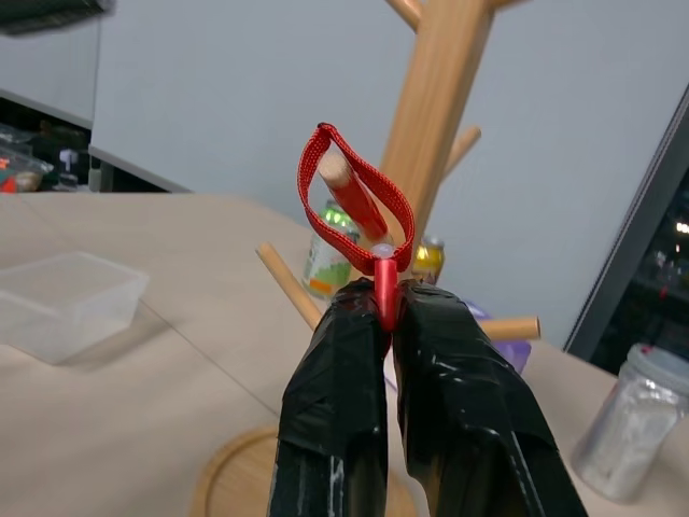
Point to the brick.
not in the image

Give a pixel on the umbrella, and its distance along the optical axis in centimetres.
can't see any umbrella

Find the red keychain. Give the pixel, then the depth in centimetres.
(355, 204), 9.9 centimetres

